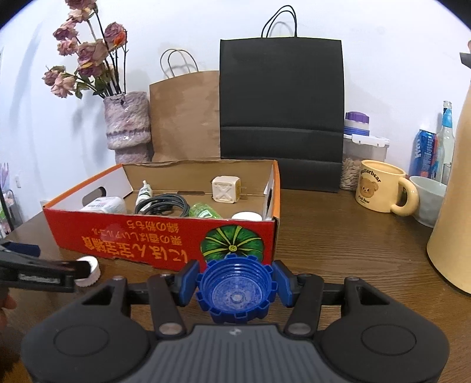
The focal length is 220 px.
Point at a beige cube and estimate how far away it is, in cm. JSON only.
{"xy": [226, 186], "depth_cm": 36.6}
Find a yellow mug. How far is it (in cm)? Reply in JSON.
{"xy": [381, 181], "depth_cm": 31.4}
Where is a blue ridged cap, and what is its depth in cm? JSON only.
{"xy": [238, 287], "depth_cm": 12.3}
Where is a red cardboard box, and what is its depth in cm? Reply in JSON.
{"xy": [159, 241], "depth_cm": 20.4}
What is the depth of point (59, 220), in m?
0.224
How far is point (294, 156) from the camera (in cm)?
41.3
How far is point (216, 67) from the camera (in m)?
0.464
